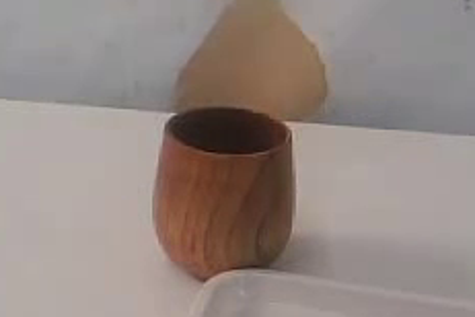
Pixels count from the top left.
A grasp on the wooden cup requires a jaw opening of about 7.1 centimeters.
